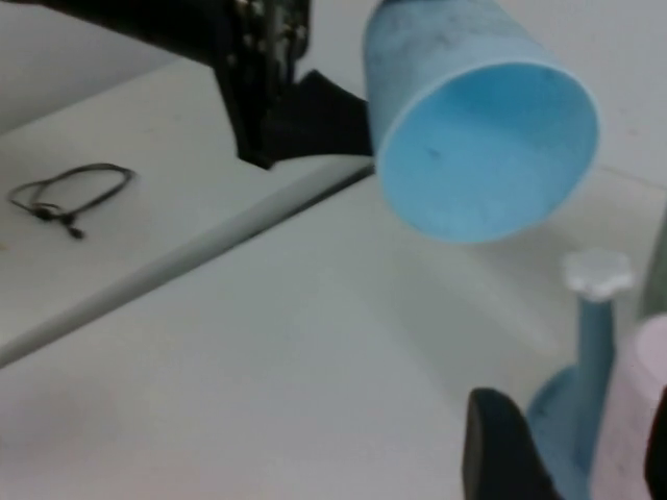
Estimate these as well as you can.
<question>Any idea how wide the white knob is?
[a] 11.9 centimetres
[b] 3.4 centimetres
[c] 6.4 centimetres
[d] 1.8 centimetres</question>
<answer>b</answer>
